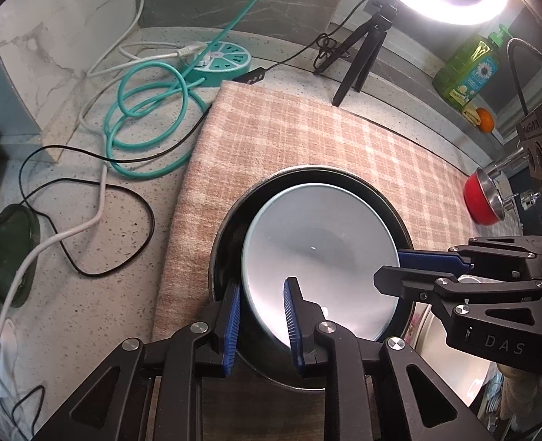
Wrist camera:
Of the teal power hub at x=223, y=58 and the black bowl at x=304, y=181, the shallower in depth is the black bowl.
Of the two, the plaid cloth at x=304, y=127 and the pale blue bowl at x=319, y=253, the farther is the plaid cloth.
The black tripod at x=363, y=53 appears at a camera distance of 0.258 meters.
